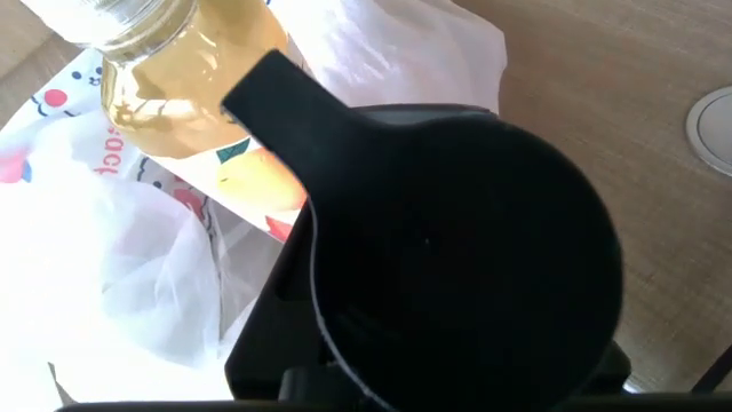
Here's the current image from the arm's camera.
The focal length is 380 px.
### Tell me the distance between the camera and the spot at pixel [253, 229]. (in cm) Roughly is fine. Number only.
24

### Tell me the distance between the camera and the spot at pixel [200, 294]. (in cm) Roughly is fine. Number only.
23

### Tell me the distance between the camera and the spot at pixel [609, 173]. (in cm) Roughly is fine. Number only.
22

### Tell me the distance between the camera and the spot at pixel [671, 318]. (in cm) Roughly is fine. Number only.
18

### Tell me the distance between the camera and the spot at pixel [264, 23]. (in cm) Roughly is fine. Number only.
13

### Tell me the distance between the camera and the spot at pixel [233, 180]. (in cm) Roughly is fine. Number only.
14

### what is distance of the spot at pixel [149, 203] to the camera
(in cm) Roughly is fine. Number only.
25

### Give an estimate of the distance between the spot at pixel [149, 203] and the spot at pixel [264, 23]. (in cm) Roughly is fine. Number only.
17

